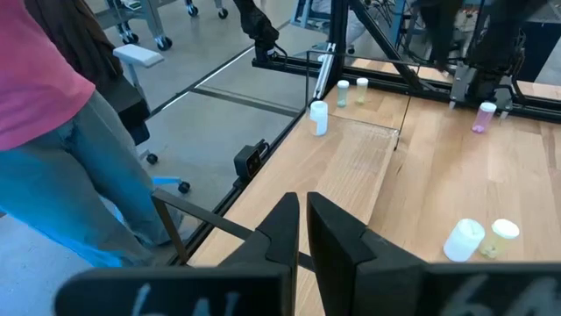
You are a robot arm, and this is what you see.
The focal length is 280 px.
**To shift a digital zoom from framing the white cap at pixel (505, 228) to framing the white bottle at pixel (318, 108), which horizontal direction must the view pan in the image, right or left?**
Left

**Looking at a see-through print of this image from the printed side, is the white bottle at pixel (318, 108) to the right or left of the white cap at pixel (505, 228)?**
Left

